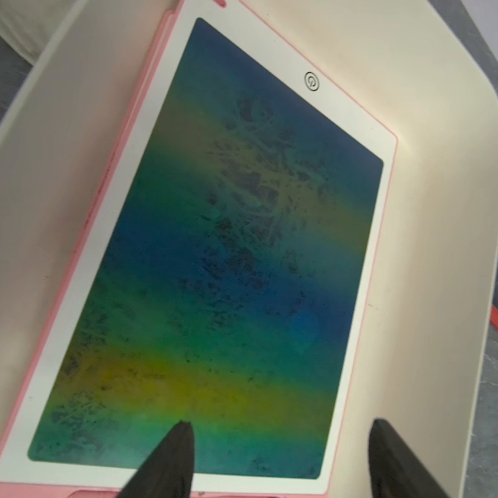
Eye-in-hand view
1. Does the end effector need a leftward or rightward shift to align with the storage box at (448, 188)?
It's right for the storage box at (448, 188).
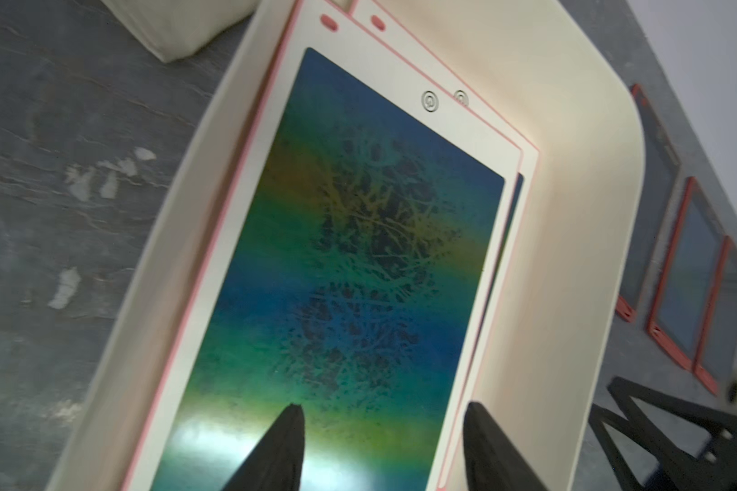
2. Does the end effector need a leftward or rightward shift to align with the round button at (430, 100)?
It's right for the round button at (430, 100).
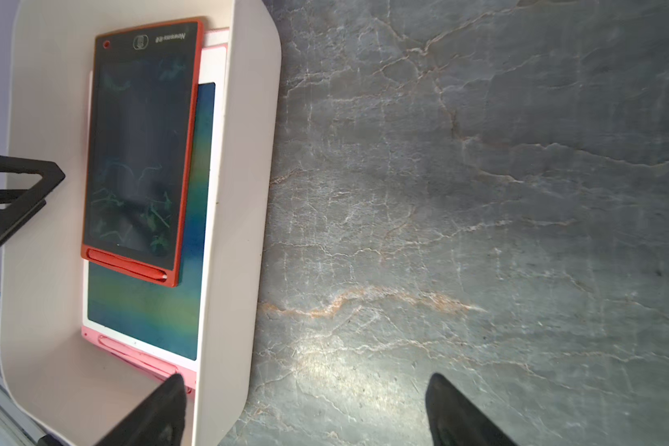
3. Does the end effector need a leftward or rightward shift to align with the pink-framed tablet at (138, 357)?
It's left for the pink-framed tablet at (138, 357).
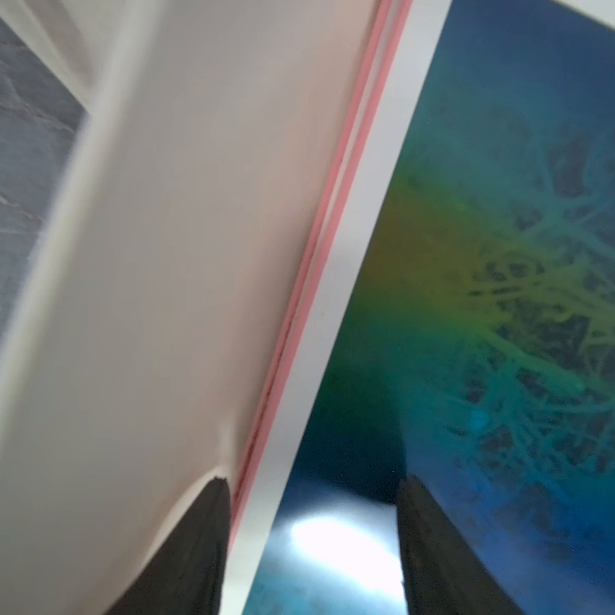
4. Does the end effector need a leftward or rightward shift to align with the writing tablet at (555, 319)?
It's right for the writing tablet at (555, 319).
